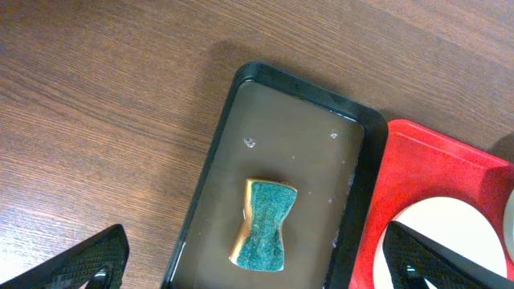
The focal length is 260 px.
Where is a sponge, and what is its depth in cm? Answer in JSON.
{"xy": [270, 196], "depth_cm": 28.7}
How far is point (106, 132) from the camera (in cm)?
28.1
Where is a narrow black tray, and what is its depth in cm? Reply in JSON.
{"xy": [258, 72], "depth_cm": 29.8}
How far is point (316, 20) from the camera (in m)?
0.340
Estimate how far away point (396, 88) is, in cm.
35.3
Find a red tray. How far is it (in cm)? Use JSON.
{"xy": [434, 167], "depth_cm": 35.2}
